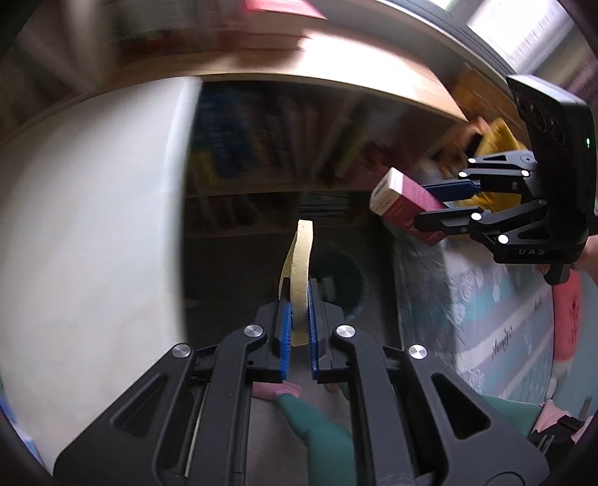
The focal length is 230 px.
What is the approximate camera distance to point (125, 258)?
0.153 meters

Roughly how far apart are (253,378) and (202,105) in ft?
1.352

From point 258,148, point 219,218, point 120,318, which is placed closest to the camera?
point 120,318

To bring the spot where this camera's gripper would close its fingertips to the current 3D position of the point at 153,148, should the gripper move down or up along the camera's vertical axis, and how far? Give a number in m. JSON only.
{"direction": "up", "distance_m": 0.122}

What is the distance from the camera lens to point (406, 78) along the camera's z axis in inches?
13.92

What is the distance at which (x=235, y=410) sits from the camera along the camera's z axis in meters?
0.045

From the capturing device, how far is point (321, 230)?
1.032 m

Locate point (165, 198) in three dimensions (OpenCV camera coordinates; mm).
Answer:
(-119, -33, 177)

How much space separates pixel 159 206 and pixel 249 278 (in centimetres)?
76.5

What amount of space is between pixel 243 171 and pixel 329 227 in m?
0.557

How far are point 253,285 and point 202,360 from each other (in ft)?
2.835

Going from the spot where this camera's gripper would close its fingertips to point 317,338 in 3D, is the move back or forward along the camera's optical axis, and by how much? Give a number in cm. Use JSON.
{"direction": "back", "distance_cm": 5.1}

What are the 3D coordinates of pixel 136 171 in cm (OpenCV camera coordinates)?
(-15.7, -6.2, 17.5)

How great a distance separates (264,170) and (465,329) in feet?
2.554

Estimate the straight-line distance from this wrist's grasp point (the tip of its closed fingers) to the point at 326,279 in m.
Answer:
0.728

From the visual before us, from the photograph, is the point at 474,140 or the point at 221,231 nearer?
the point at 474,140

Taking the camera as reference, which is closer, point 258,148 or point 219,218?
point 258,148

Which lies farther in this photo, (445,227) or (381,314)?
(381,314)

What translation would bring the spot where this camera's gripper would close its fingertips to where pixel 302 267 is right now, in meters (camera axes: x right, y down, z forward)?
(0.001, -0.020, -0.022)

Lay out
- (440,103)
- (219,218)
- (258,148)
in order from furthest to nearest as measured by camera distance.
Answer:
(219,218), (258,148), (440,103)

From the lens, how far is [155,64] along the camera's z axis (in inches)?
8.65

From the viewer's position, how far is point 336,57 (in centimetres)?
30.9

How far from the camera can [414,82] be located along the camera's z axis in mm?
357

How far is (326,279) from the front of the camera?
33.10 inches

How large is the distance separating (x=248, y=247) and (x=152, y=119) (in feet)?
2.546

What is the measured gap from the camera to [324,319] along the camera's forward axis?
9.0 cm

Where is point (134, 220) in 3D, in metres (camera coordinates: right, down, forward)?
(-0.144, -0.014, 0.163)
